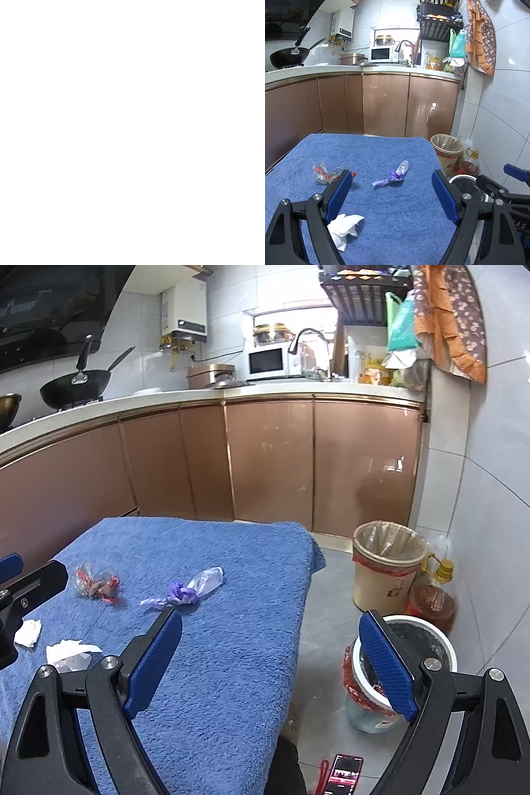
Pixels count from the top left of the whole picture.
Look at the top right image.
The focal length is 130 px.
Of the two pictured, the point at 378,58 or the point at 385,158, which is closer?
the point at 385,158

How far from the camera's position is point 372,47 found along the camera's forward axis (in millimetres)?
1413

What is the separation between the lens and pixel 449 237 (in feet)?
0.566

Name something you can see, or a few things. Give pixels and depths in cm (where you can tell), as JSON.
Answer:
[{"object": "purple-and-clear wrapper", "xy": [394, 177]}, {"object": "crumpled white tissue", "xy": [344, 226], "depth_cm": 16.0}, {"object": "clear red-printed wrapper", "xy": [326, 174]}]

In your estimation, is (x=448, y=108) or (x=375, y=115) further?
(x=375, y=115)

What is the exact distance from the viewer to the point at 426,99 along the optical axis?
1.095m

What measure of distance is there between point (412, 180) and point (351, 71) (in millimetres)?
924

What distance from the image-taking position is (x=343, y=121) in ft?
3.004

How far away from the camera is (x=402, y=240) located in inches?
6.80

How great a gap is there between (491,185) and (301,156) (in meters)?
0.536

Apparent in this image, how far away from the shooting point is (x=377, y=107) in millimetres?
1213

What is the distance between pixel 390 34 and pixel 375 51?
368 millimetres

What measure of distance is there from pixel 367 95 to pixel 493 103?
3.580 ft

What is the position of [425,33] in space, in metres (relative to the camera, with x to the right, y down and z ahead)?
(0.337, -1.140, 1.083)

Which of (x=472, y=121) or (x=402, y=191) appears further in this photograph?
(x=472, y=121)

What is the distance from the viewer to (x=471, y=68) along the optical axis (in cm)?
73.7

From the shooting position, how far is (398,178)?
0.301 metres

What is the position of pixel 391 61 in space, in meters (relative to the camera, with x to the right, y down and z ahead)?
(-0.072, -0.916, 1.442)
